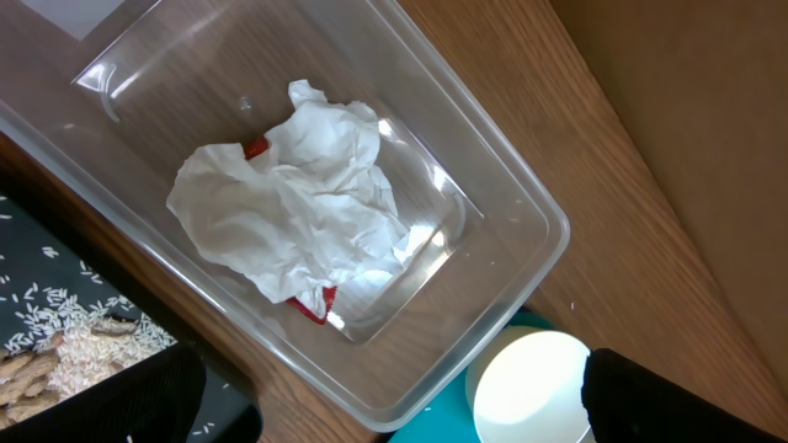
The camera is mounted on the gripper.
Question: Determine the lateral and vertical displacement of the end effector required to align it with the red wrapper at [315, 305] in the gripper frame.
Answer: 54mm left, 101mm down

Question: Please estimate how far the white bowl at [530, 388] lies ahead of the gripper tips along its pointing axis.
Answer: 193mm

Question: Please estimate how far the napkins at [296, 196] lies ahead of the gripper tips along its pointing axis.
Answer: 184mm

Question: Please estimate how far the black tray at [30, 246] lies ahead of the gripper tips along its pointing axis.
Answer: 165mm

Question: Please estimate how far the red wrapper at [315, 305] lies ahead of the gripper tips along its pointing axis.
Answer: 152mm

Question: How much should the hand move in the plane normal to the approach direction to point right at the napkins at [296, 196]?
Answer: 68mm left, 33mm down

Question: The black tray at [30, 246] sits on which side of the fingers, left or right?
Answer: Left

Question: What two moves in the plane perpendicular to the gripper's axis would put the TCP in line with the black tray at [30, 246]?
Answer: 250mm left, 62mm down

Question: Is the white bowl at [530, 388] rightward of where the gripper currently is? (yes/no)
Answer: Yes

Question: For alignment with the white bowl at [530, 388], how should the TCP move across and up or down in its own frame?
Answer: 125mm right, 227mm down

